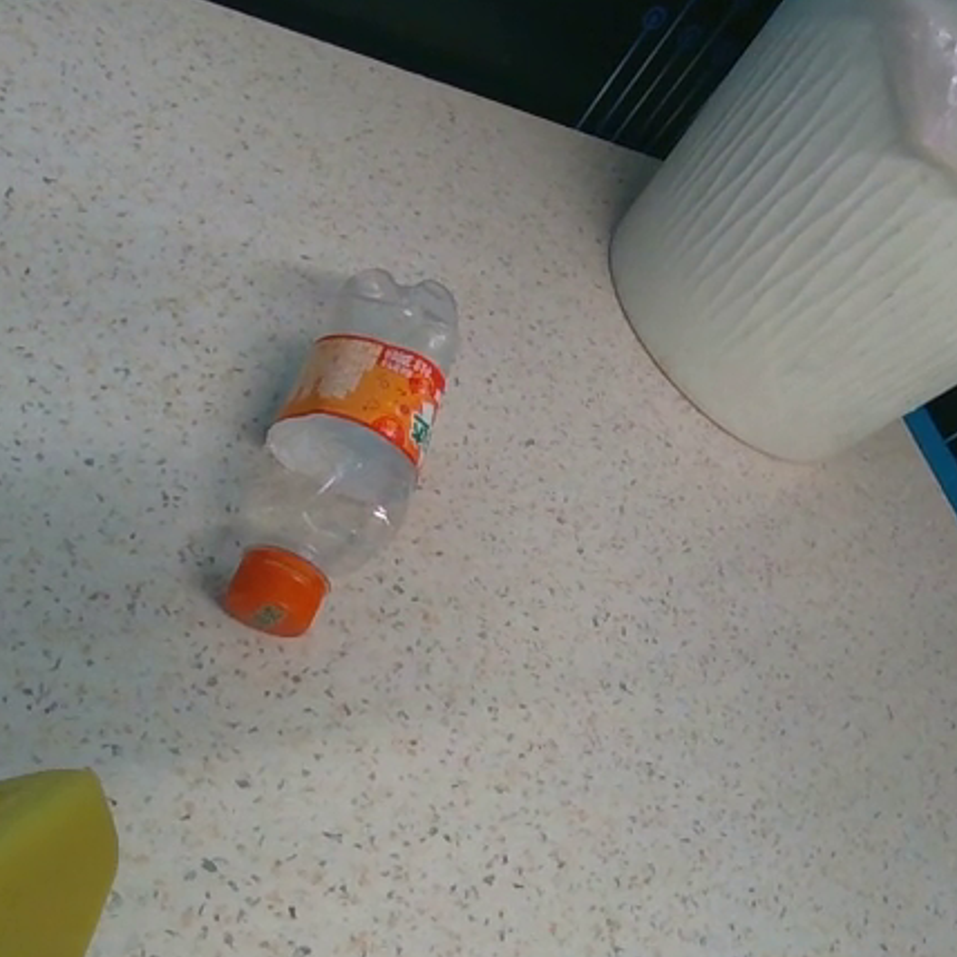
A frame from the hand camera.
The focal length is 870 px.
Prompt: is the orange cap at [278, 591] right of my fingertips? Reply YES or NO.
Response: NO

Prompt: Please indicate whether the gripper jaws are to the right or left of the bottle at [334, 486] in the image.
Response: right

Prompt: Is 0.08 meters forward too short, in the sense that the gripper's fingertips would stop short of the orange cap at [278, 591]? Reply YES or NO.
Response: YES

